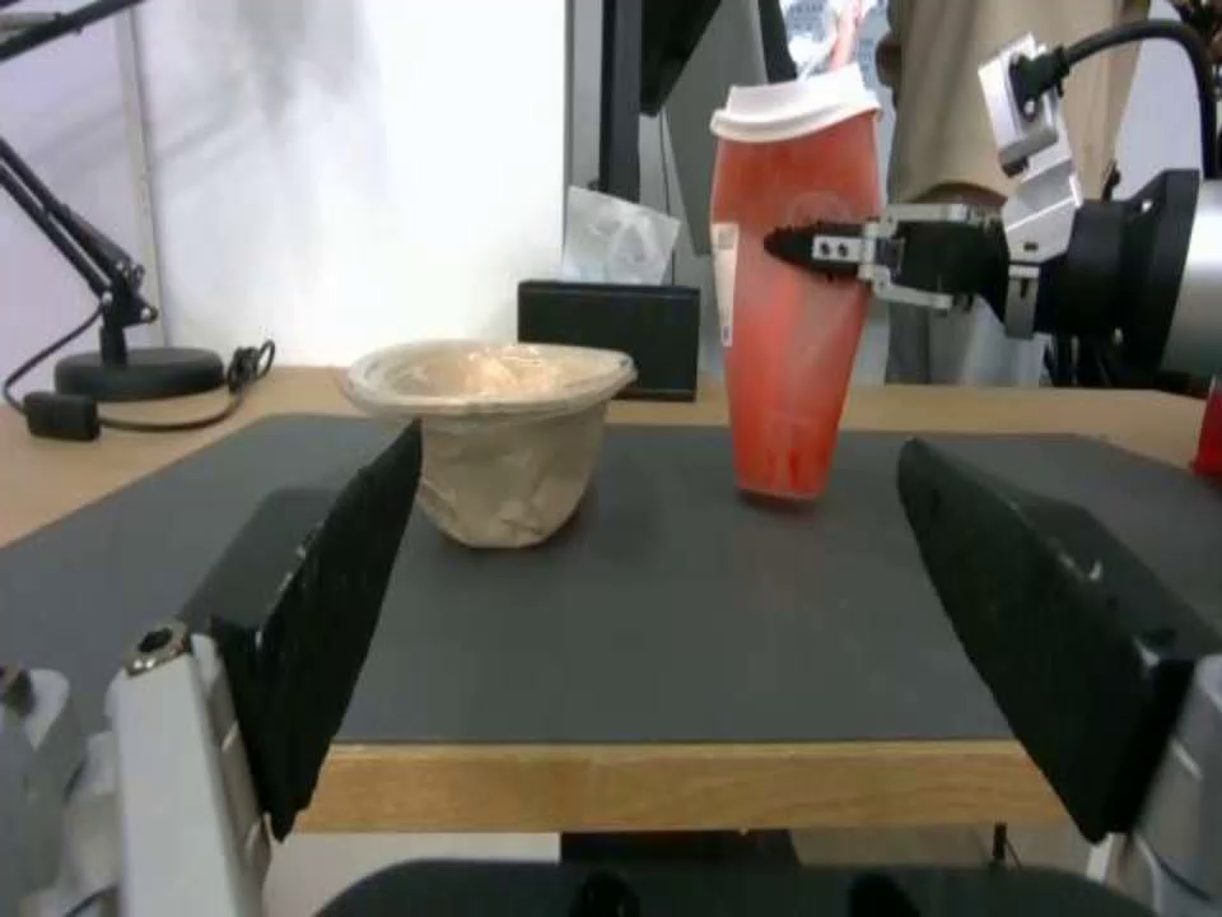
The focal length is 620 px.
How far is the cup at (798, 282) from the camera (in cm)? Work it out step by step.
Actual span: about 8.2 cm
Endpoints: (716, 282), (857, 282)
Span in pixels = 857 - 716 = 141 px
Depth = focal length * actual span / span in pixels = 620 * 8.2 / 141 = 36.1 cm
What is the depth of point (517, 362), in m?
0.437
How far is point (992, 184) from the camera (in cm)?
104.9
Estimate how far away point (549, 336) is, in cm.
66.7
